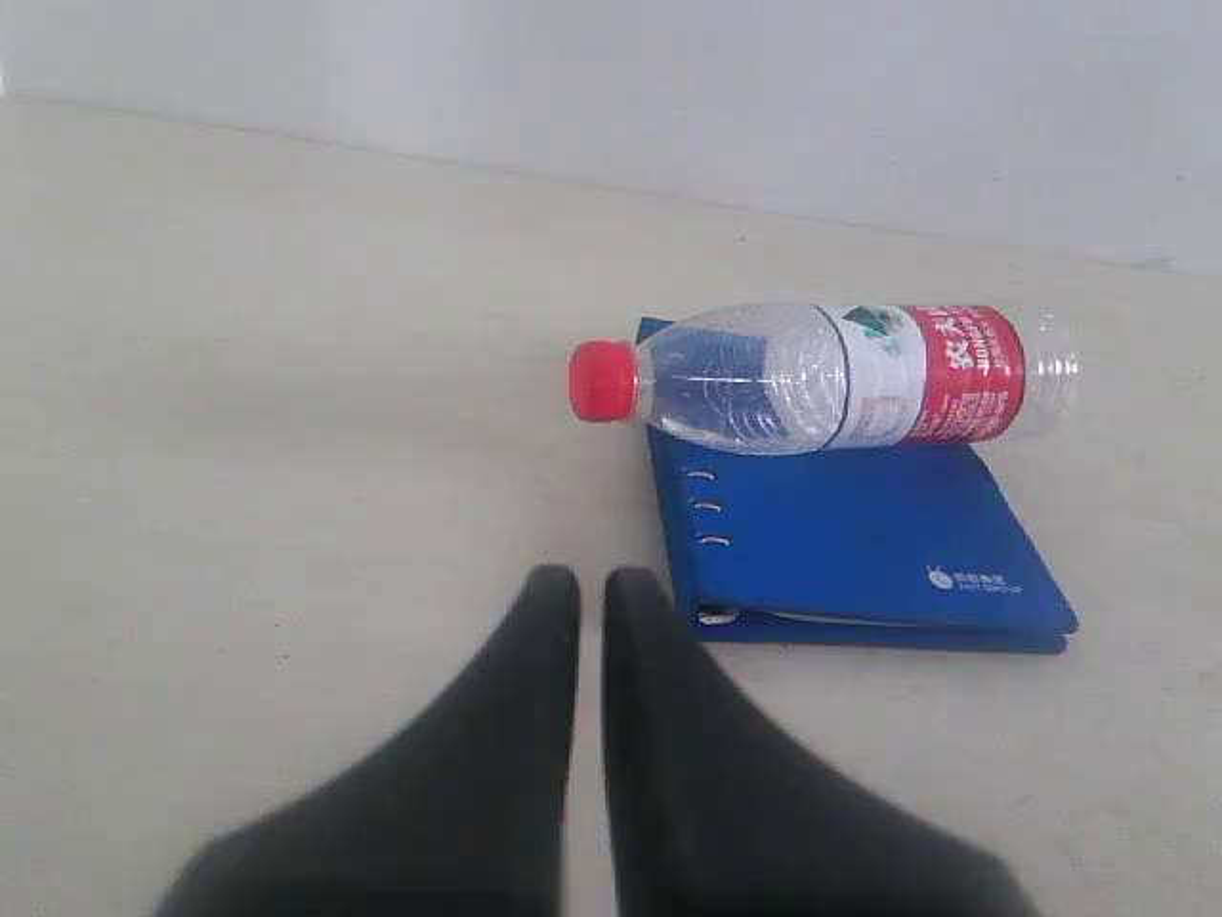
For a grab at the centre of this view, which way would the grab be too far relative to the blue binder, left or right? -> Left
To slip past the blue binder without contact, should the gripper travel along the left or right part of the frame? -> Left
